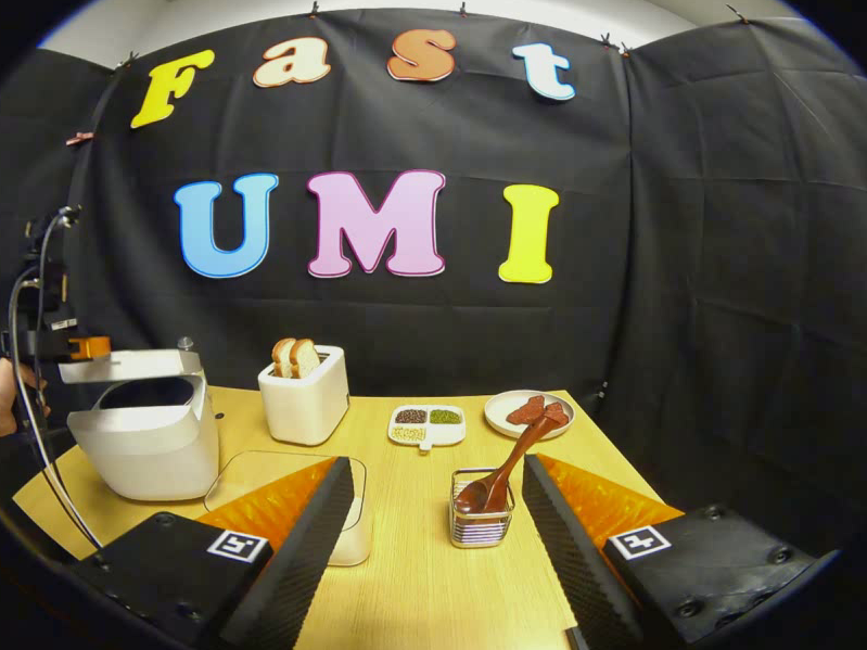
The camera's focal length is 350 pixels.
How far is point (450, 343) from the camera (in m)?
0.941
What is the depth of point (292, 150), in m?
0.768
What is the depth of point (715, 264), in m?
0.717
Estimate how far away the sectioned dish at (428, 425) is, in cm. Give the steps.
Actual size ≈ 15.8 cm
Opposite edges: (387, 428), (466, 428)
Apparent size = 466 − 387 = 79 px
Distance = focal length × actual size / apparent size = 350 × 15.8 / 79 = 70.0 cm
